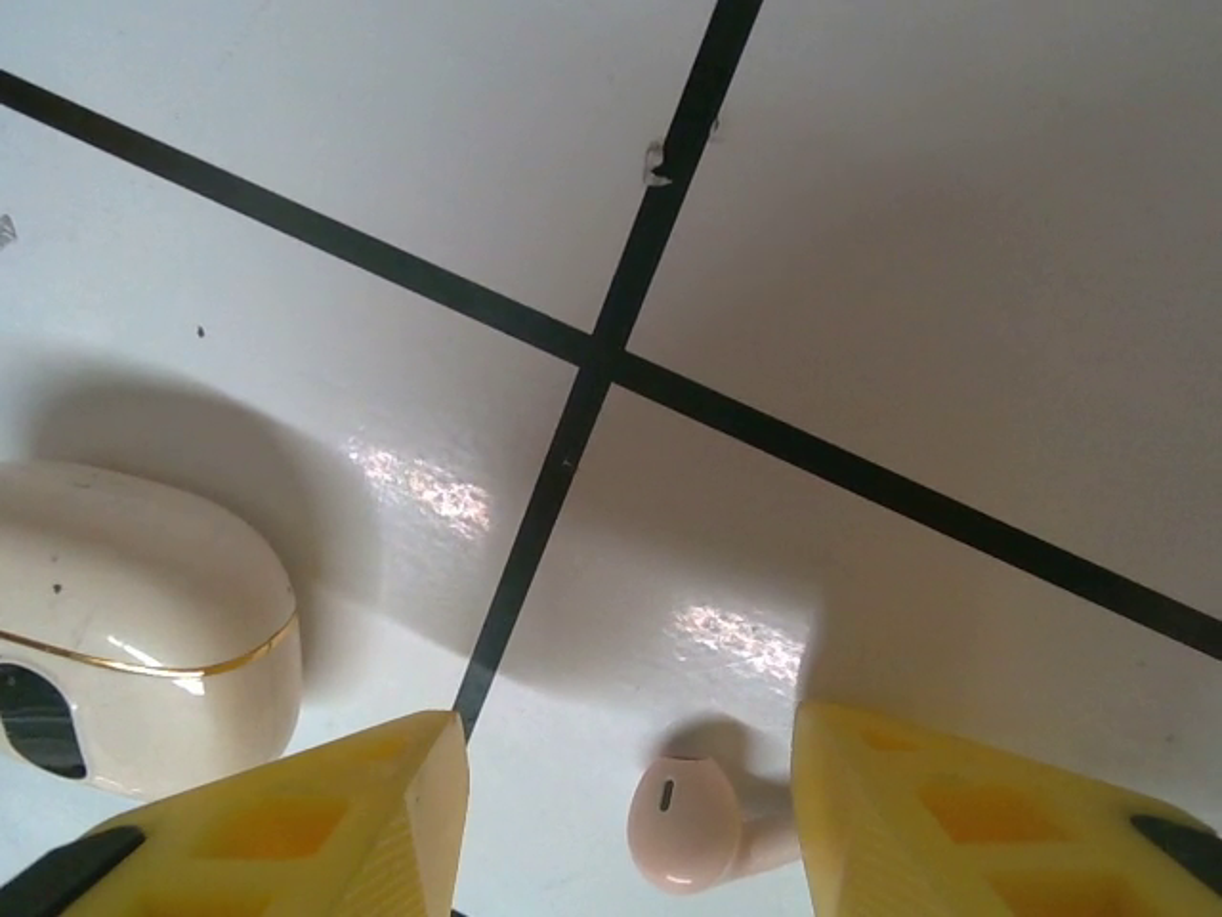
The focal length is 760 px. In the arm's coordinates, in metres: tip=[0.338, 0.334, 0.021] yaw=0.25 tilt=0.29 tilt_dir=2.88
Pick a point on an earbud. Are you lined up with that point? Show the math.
Earbud: at (694, 841)
Spot straight below the gripper: (640, 708)
Gap right in the picture ≈ 0.008 m
Gap up in the picture ≈ -0.014 m
Picture right, in the arm's axes = (cos(yaw), sin(yaw)) = (cos(0.25), sin(0.25)) = (0.969, 0.247)
Picture up, in the arm's axes = (-sin(yaw), cos(yaw)) = (-0.247, 0.969)
Move = gap right * picture right + gap up * picture up = 0.008 * (0.969, 0.247) + (-0.014) * (-0.247, 0.969) = (0.011, -0.012) m
Target = tip + move = (0.338, 0.334) + (0.011, -0.012) = (0.349, 0.322) m
Length of the move = sqrt(0.011^2 + (-0.012)^2) = 0.016 m
Lined up (within 0.02 m)? 0.016 < 0.02, so yes
